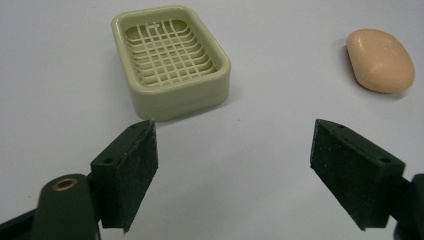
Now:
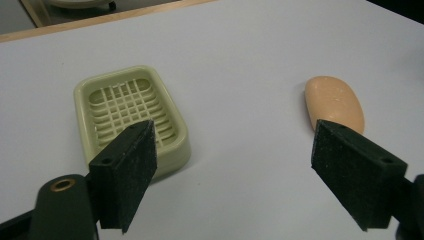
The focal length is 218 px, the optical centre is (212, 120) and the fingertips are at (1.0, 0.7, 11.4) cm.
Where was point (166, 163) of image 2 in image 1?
[207, 94]
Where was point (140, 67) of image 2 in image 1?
[177, 7]
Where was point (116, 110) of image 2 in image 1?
[154, 50]
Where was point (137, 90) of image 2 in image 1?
[173, 31]
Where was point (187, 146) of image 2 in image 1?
[229, 80]
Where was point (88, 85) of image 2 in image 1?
[124, 20]
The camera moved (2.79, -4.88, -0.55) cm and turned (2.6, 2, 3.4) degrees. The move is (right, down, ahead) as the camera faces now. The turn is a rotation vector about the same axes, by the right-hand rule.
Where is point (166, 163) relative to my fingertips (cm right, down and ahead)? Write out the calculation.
Same point in image 1: (207, 94)
Lens distortion: small
Corrected for the turn = (207, 94) rotated by (-2.6, -2, -3.4) degrees = (198, 105)
Shift in y = 105 - 163 = -58 px
Pixels from centre = 105 - 120 = -15 px
Depth = (focal length * move down - pixels from centre * move ahead) / shift = (218 * (-4.88) - (-15) * (-0.55)) / (-58) = (-1063.84 - 8.25) / (-58) = -1072.09 / (-58) = 18.5 cm
Right of the camera = (x - centre x) * depth / focal length = (166 - 212) * 18.5 / 218 = -3.9 cm
Down from the camera = (y - centre y) * depth / focal length = (163 - 120) * 18.5 / 218 = 3.6 cm
Offset = (right, down, depth) - fingertips = (-3.9, 3.6, 18.5) - (1.0, 0.7, 11.4) = (-4.9, 2.9, 7.1) cm
Between the fingers? no
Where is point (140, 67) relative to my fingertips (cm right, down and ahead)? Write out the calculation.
Same point in image 1: (177, 7)
Lens distortion: small
Corrected for the turn = (177, 7) rotated by (-2.6, -2, -3.4) degrees = (164, 21)
Shift in y = 21 - 67 = -46 px
Pixels from centre = 21 - 120 = -99 px
Depth = (focal length * move down - pixels from centre * move ahead) / shift = (218 * (-4.88) - (-99) * (-0.55)) / (-46) = (-1063.84 - 54.45) / (-46) = -1118.29 / (-46) = 24.3 cm
Right of the camera = (x - centre x) * depth / focal length = (140 - 212) * 24.3 / 218 = -8.0 cm
Down from the camera = (y - centre y) * depth / focal length = (67 - 120) * 24.3 / 218 = -5.9 cm
Offset = (right, down, depth) - fingertips = (-8.0, -5.9, 24.3) - (1.0, 0.7, 11.4) = (-9.0, -6.6, 12.9) cm
Between the fingers? no
